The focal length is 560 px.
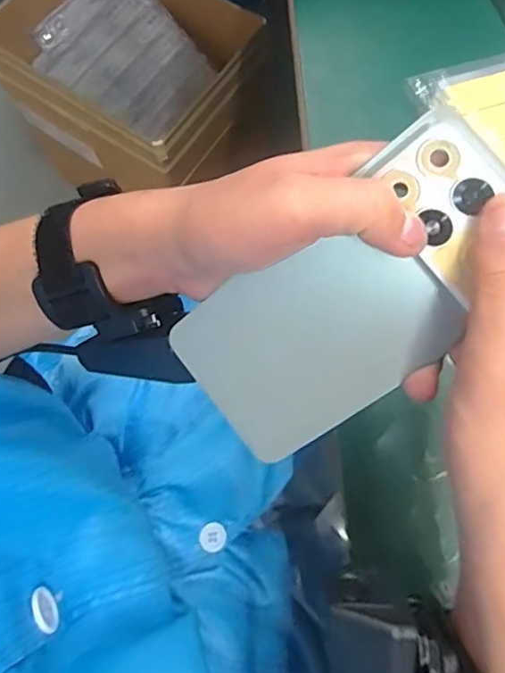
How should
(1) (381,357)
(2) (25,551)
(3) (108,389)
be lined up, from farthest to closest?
(3) (108,389), (2) (25,551), (1) (381,357)

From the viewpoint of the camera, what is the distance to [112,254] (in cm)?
23.6

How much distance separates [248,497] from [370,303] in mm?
276

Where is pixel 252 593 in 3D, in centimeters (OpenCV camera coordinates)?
(0.1, 17.2, 47.4)

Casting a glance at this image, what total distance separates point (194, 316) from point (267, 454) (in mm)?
67

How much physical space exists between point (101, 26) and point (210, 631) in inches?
32.46

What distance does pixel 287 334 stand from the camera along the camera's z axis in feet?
0.802

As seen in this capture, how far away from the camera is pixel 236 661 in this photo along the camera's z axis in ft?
1.547

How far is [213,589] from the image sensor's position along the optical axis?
1.534 feet

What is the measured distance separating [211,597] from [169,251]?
325mm

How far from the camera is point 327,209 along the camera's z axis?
17.7 cm

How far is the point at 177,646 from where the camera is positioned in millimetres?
362

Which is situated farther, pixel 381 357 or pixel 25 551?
pixel 25 551

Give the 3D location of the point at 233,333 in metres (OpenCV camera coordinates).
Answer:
(-0.008, -0.006, 0.253)

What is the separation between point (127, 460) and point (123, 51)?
0.699 m

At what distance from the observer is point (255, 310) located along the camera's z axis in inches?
9.65

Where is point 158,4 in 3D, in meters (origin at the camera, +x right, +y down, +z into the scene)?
(-0.165, -0.575, 0.854)

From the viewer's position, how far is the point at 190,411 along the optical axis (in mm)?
457

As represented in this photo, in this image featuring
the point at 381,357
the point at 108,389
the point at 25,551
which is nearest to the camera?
the point at 381,357

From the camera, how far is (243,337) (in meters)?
0.253

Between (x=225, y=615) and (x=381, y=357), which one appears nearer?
(x=381, y=357)

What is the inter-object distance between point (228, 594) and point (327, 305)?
30.6 cm

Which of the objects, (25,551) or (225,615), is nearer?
(25,551)
